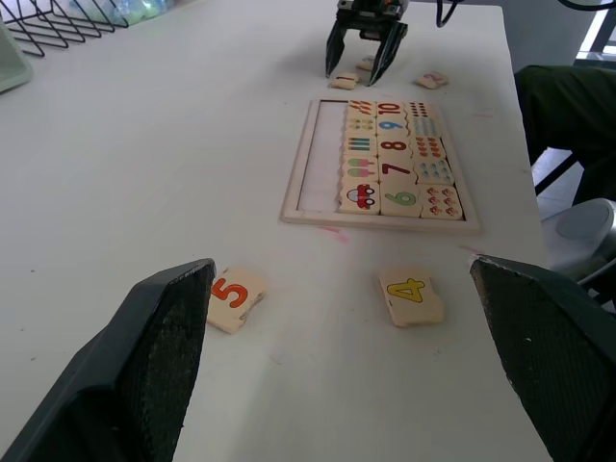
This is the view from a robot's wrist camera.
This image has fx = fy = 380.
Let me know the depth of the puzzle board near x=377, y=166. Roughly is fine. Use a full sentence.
From the lens, the puzzle board near x=377, y=166 is about 301 millimeters away.

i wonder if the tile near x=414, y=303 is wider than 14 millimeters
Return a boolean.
True

